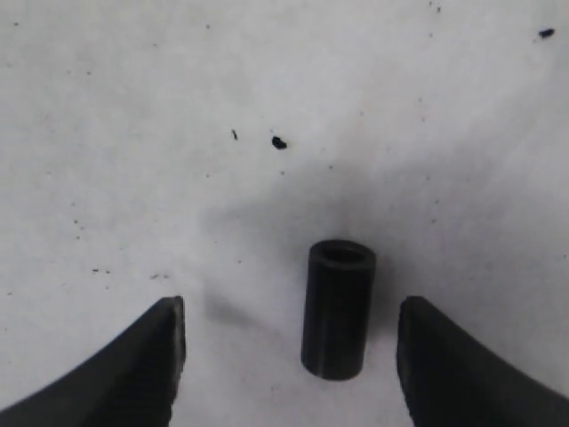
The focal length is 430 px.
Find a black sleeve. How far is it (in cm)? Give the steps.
Pixel: (340, 308)
Edges: (330, 380), (344, 240)
Size in pixels = √((344 − 330)² + (380 − 240)²) = 141 px
Real size ≈ 3.9 cm
Distance from the camera = focal length × real size / size in pixels = 430 × 3.9 / 141 = 11.9 cm
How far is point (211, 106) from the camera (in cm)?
12.1
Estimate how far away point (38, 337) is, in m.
0.155
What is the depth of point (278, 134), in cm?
12.1
